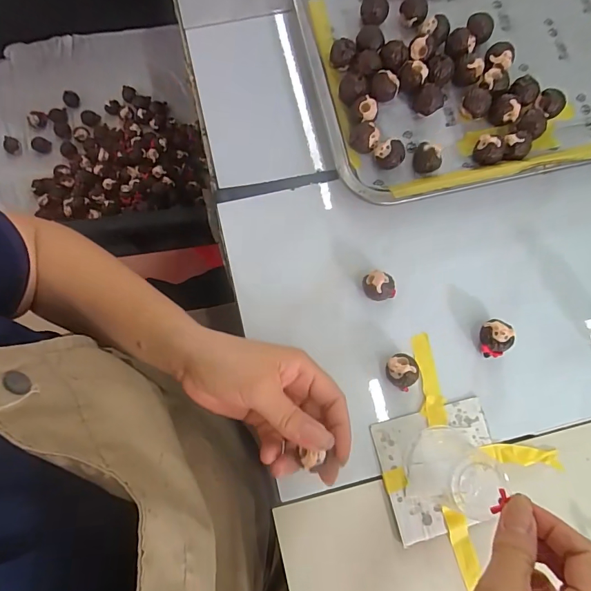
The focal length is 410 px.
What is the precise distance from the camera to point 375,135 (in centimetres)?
35.1

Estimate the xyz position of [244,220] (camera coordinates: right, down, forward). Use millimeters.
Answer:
(-45, -66, 359)

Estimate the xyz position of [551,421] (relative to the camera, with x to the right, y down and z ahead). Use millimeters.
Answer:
(208, 102, 331)

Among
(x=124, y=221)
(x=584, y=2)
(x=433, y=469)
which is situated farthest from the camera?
(x=124, y=221)

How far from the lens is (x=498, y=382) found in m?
0.34

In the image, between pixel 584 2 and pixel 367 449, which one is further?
pixel 584 2

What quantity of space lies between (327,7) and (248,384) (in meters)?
0.38

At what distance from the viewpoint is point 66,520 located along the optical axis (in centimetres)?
20.0

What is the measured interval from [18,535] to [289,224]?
273 millimetres

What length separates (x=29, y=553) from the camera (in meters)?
0.18

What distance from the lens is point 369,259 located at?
350 millimetres

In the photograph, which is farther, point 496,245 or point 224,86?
point 224,86

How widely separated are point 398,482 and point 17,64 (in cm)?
87.0

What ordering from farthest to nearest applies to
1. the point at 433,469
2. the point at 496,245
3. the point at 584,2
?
the point at 584,2, the point at 496,245, the point at 433,469

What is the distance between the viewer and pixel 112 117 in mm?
682

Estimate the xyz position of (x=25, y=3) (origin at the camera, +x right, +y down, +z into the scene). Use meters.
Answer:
(-0.411, -0.444, 0.619)

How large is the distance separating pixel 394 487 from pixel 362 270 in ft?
0.57

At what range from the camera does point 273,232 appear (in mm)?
359

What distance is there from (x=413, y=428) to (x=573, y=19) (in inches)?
16.94

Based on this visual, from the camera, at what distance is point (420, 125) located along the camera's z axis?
1.229 feet

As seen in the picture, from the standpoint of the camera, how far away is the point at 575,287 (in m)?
0.35

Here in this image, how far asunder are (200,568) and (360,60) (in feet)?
1.33
